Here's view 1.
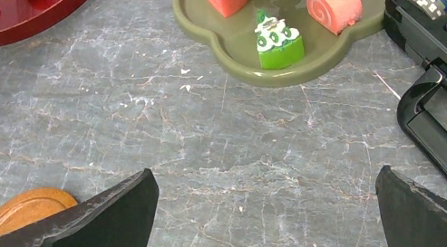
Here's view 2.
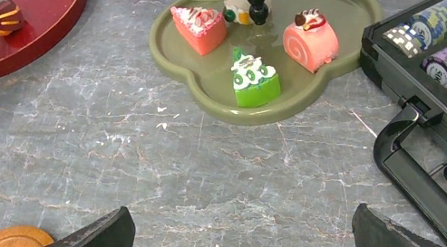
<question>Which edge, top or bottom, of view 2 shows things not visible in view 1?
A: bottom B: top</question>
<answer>B</answer>
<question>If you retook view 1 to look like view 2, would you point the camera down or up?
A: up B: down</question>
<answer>A</answer>
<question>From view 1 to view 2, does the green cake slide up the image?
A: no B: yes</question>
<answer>A</answer>
